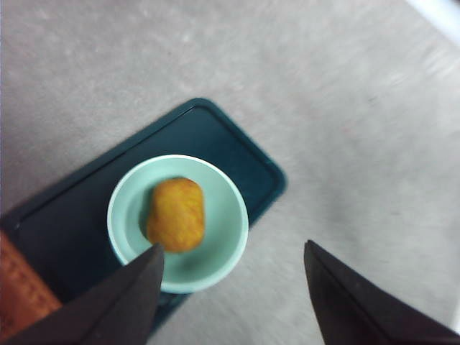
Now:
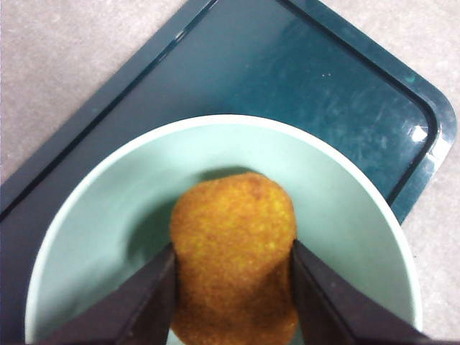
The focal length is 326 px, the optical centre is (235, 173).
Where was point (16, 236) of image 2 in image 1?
[75, 197]
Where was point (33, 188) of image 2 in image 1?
[87, 177]
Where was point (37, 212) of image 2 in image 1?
[87, 188]
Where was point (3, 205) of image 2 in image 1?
[72, 181]
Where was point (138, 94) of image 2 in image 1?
[144, 145]
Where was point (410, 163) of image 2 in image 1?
[264, 197]
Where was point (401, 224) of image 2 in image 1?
[256, 223]
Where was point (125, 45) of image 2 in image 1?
[141, 123]
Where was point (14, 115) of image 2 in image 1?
[81, 143]
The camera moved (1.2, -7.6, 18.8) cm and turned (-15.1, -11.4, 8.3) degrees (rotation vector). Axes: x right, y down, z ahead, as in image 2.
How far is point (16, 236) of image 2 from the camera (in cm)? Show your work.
Match in image 1: (75, 197)
Lens distortion: small
Without the rotation = (75, 197) rotated by (15.1, 11.4, -8.3) degrees = (147, 129)
Parallax in x = 147 - 16 = 131 px
Pixels from centre = 147 - 235 = -88 px
Depth = (focal length × move right - pixels from centre × move ahead) / parallax = (326 × 1.2 - (-88) × 18.8) / 131 = (391.2 - (-1654.4)) / 131 = 2045.6 / 131 = 15.6 cm
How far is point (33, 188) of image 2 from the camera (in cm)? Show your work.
Match in image 1: (87, 177)
Lens distortion: small
Without the rotation = (87, 177) rotated by (15.1, 11.4, -8.3) degrees = (153, 108)
Parallax in x = 153 - 33 = 120 px
Pixels from centre = 153 - 235 = -82 px
Depth = (focal length × move right - pixels from centre × move ahead) / parallax = (326 × 1.2 - (-82) × 18.8) / 120 = (391.2 - (-1541.6)) / 120 = 1932.8 / 120 = 16.1 cm
